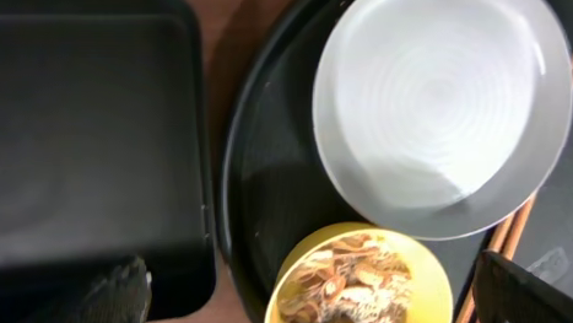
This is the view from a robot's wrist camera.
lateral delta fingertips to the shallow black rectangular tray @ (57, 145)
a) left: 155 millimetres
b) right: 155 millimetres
a)

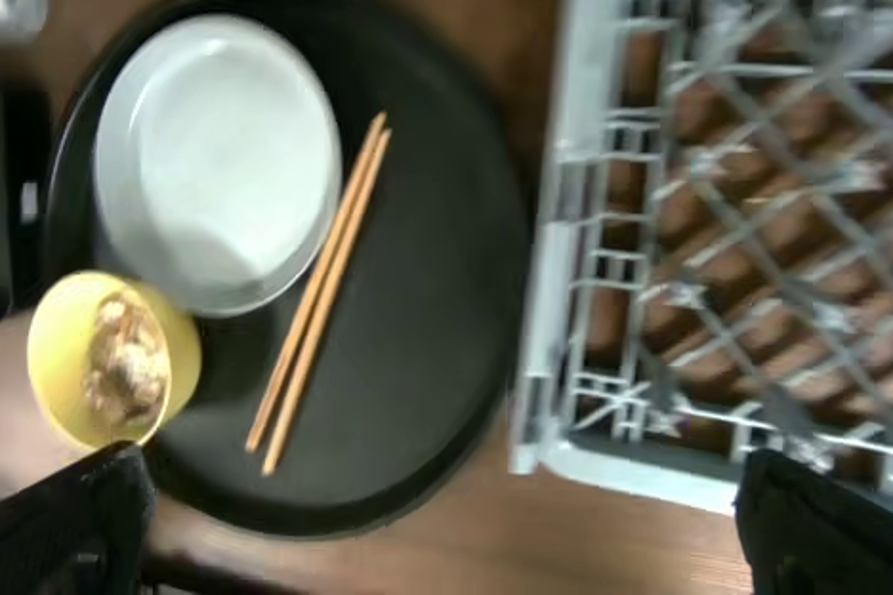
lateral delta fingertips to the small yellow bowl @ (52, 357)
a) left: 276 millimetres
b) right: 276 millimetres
a)

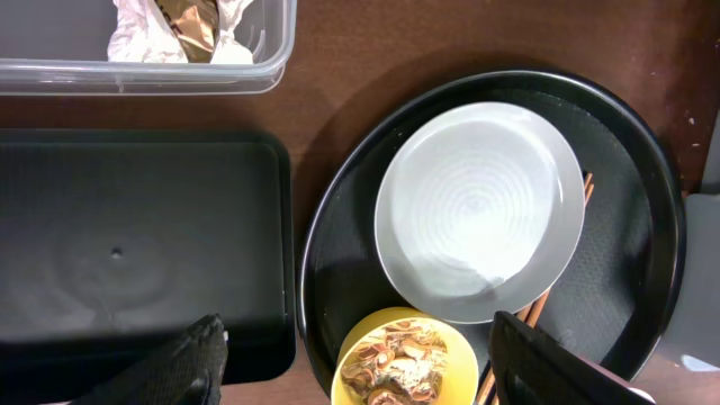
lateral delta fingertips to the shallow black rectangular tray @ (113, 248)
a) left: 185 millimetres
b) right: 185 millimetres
a)

